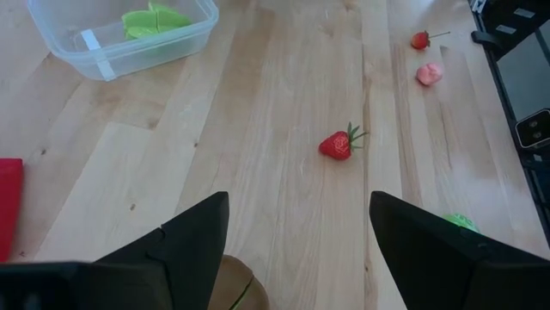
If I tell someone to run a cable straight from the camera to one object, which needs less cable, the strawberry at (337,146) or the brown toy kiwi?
the brown toy kiwi
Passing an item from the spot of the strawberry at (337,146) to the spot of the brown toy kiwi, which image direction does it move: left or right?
left
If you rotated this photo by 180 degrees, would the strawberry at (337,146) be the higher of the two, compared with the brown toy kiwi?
no
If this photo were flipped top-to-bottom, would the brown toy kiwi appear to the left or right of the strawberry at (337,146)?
left
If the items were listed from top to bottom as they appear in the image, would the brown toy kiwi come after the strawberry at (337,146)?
yes
